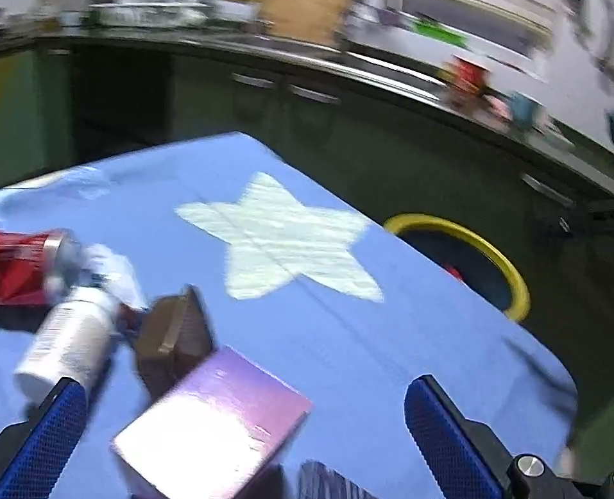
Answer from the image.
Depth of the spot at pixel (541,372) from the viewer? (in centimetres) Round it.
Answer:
Approximately 33 centimetres.
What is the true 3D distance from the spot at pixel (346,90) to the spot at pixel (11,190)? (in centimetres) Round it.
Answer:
Approximately 80 centimetres.
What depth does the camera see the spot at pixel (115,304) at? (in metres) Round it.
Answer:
Approximately 0.25 metres.
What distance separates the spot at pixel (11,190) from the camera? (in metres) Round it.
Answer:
Approximately 0.35 metres.
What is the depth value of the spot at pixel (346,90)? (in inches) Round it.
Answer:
Approximately 37 inches.
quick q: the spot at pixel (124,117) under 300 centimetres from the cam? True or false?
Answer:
True.
